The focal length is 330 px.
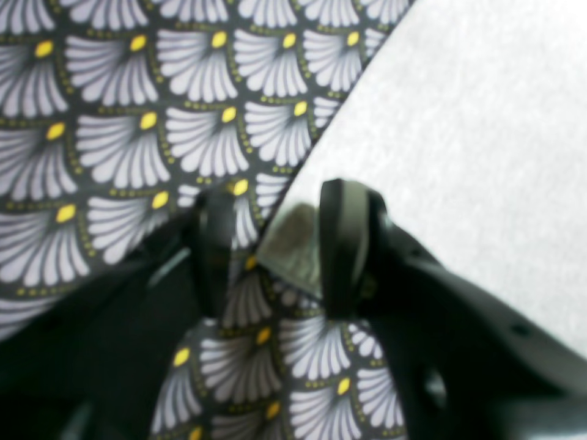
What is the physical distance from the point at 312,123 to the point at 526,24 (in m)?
0.129

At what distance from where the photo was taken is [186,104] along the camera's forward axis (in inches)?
4.56

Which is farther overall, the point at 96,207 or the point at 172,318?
the point at 96,207

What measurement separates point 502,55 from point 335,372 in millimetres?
165

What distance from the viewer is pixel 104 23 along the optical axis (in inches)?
4.30

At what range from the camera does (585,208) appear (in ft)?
0.565

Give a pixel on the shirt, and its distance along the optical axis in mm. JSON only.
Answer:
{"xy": [295, 241], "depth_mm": 124}

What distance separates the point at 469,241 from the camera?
148 mm

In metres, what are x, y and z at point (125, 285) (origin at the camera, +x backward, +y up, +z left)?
(-0.066, -0.013, 0.034)

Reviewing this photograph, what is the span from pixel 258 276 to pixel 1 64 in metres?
0.107

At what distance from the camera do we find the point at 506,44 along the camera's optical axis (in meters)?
0.164

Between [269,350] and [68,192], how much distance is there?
8.6 cm

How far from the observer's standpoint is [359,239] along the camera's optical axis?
0.284ft

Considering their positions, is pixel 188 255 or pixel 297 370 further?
pixel 297 370

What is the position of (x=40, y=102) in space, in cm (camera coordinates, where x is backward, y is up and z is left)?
(-10.2, 3.7, 8.0)

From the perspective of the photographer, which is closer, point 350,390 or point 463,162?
point 350,390

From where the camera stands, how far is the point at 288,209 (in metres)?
0.124

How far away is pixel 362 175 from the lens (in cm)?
13.4
